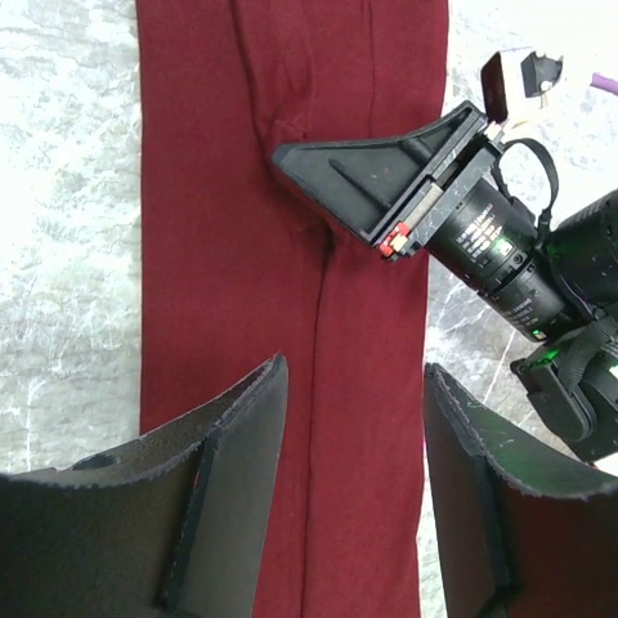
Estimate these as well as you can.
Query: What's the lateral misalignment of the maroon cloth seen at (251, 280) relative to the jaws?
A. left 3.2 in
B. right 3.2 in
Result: A.
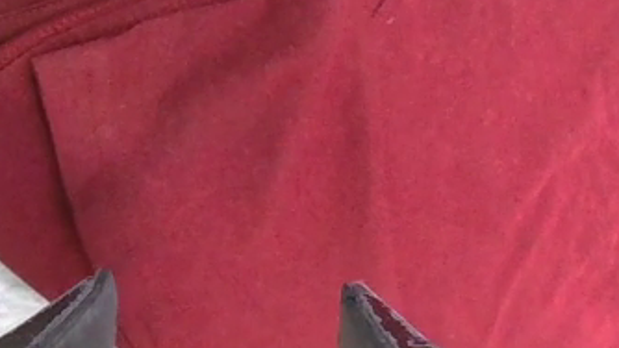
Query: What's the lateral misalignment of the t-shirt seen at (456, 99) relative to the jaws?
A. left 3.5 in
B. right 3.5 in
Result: B.
